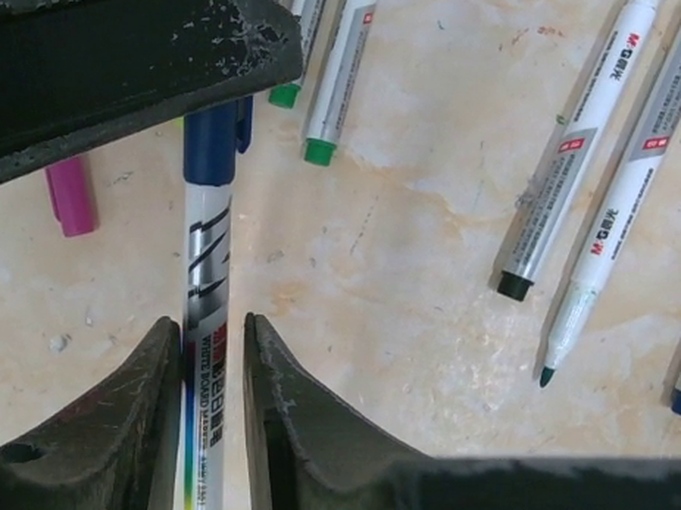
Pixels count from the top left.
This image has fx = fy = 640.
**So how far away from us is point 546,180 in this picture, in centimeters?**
21.7 cm

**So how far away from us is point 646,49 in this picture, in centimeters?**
22.3 cm

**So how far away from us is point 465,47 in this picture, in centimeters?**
22.0 cm

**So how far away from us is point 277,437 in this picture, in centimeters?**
8.0 cm

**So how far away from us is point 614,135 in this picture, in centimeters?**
22.4 cm

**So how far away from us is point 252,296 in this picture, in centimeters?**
22.2 cm

